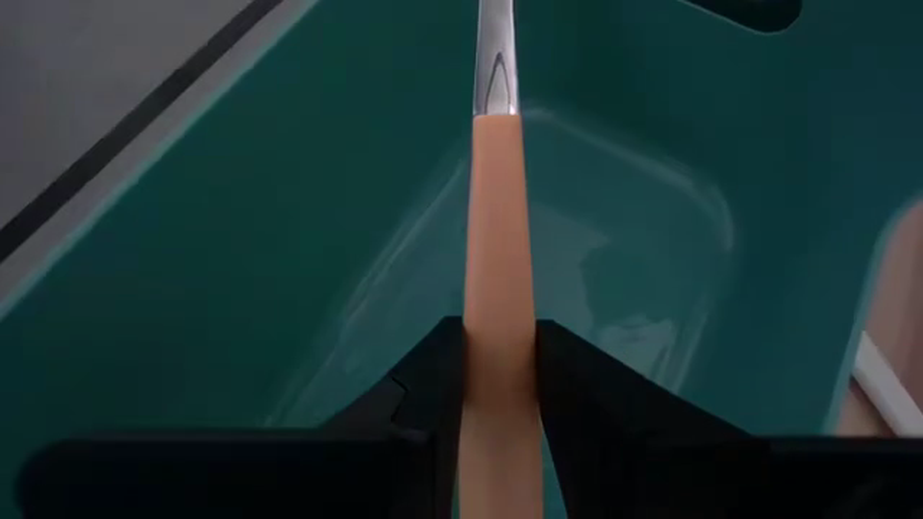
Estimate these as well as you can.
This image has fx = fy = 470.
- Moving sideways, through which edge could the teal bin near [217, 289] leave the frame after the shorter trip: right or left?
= left
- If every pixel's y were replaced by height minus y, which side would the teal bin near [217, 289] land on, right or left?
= left
